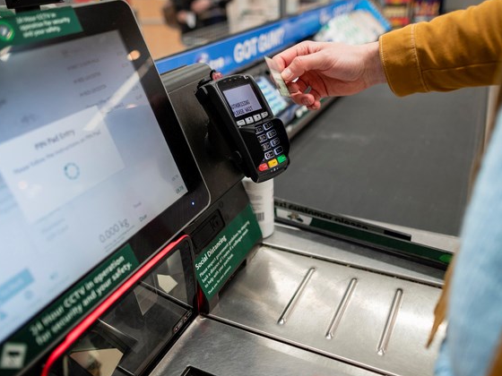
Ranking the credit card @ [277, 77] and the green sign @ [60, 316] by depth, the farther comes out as the credit card.
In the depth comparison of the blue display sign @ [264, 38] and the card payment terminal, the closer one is the card payment terminal.
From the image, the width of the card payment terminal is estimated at 0.071 m.
